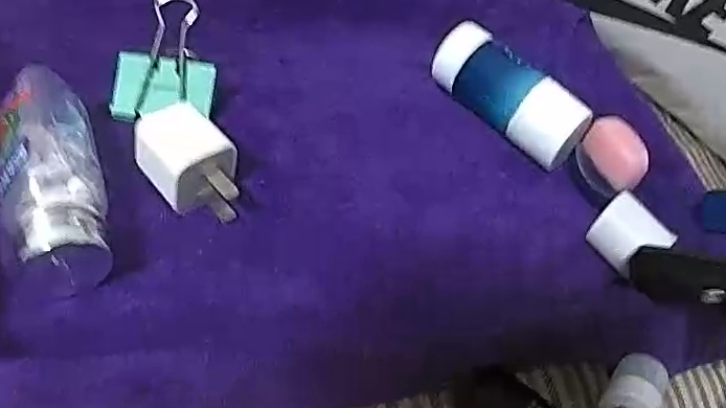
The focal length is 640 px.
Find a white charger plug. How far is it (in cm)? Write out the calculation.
Pixel: (184, 157)
Endpoints: (159, 193), (223, 133)
Span in the image = sqrt((223 - 159)^2 + (193 - 133)^2) = 88 px
True span: about 3.1 cm
Depth = focal length * true span / span in the image = 640 * 3.1 / 88 = 22.5 cm
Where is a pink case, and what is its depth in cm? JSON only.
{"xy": [615, 157], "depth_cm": 25.6}
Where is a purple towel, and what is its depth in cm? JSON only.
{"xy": [338, 282], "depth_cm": 22.8}
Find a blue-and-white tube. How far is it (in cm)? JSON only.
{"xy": [509, 97], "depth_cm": 27.1}
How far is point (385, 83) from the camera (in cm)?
30.2
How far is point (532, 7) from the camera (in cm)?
32.5
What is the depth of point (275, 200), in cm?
24.6
